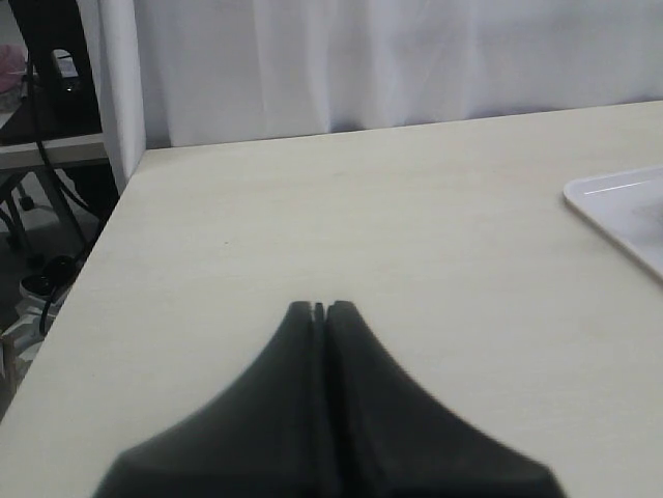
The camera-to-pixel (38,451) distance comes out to 319 millimetres.
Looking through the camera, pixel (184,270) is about 459 millimetres away.
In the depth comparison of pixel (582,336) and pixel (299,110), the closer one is pixel (582,336).
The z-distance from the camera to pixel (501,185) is 527 millimetres.
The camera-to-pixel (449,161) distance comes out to 582 millimetres.
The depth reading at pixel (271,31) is 609 millimetres.
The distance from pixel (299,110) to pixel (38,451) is 472 millimetres.
